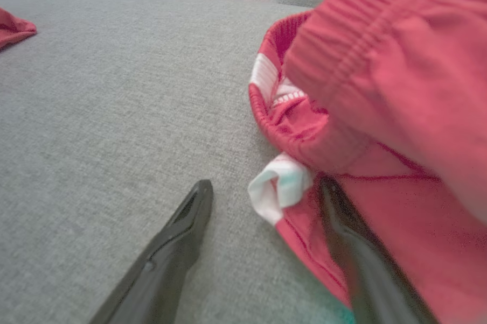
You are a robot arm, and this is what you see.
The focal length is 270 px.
What is the depth value of the white cuff? Roughly is fine.
About 9 cm.

How wide is the white cuff, so I know how far to open the claw? Roughly is fine.
About 2 cm.

